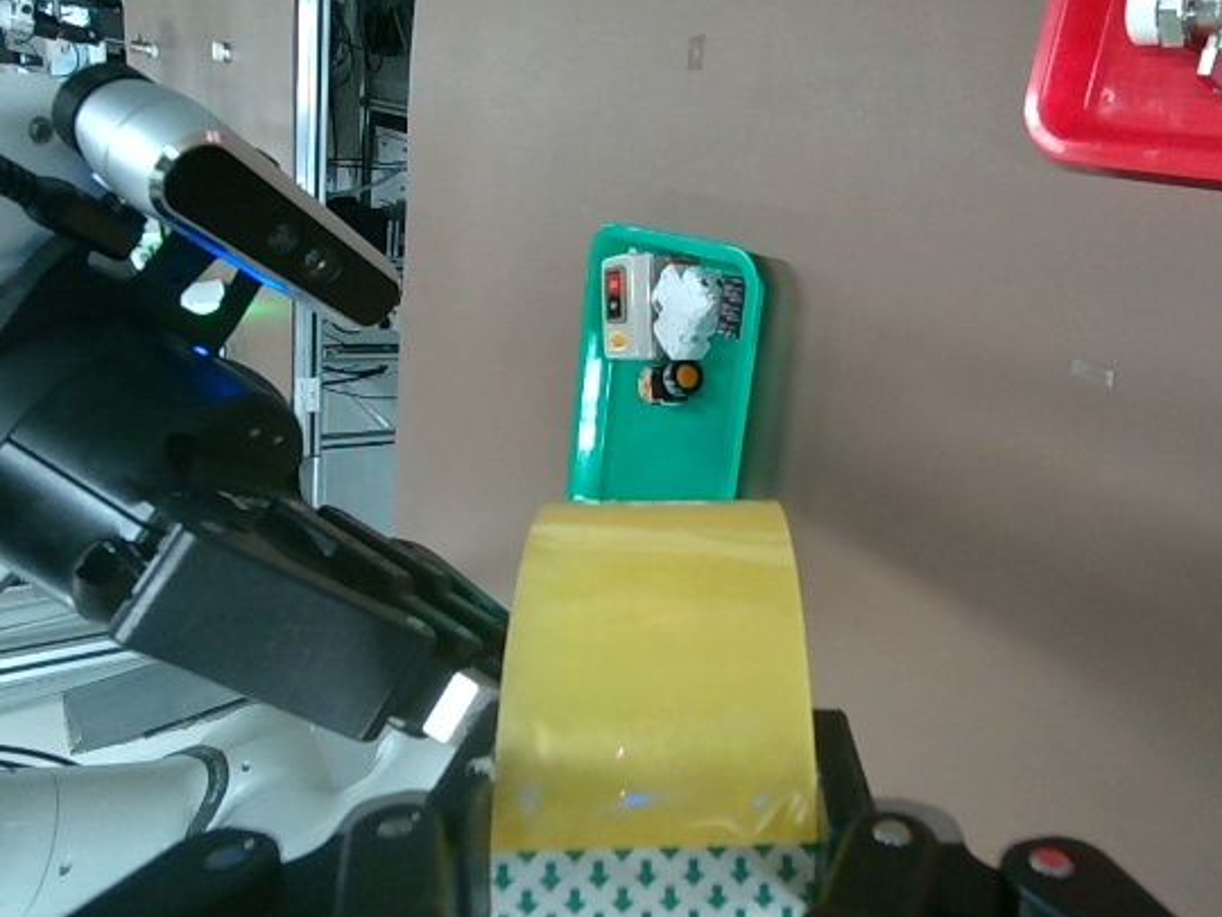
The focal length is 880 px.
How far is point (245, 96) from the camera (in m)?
2.137
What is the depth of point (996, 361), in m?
0.588
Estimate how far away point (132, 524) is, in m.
0.219
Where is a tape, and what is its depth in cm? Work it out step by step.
Pixel: (657, 800)
Opposite edges: (498, 739), (811, 739)
Size in pixels = 811 - 498 = 313 px
Real size ~ 5.0 cm
Depth = focal length * real size / size in pixels = 880 * 5.0 / 313 = 14.1 cm
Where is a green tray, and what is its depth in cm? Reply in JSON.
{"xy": [637, 449], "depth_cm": 90.1}
